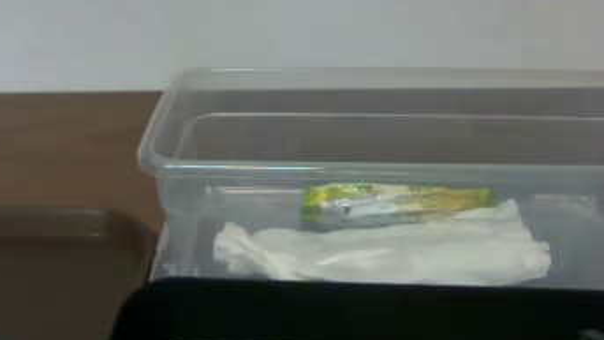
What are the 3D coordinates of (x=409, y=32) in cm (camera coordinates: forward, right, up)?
(60.0, 11.1, 14.3)

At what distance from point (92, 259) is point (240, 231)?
0.339 ft

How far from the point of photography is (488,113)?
1.315ft

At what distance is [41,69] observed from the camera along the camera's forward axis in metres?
0.59

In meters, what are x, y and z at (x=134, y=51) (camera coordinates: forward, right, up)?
(0.592, -0.176, 0.124)

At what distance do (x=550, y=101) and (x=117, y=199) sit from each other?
0.32 m

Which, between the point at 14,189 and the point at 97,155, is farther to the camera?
the point at 97,155

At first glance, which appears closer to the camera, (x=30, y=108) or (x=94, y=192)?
(x=94, y=192)

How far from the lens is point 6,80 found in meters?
0.60

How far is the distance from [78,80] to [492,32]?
442 mm

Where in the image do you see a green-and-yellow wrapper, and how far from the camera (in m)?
(397, 201), 0.393 m

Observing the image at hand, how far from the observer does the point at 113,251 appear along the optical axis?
375mm

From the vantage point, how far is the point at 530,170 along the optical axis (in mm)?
311

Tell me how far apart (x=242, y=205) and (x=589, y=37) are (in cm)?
47.9

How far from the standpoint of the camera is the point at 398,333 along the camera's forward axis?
1.009ft

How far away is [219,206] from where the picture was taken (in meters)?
0.32

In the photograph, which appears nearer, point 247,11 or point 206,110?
point 206,110

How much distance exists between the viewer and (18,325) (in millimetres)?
316

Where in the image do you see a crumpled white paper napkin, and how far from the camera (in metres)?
(388,252), 0.349 metres
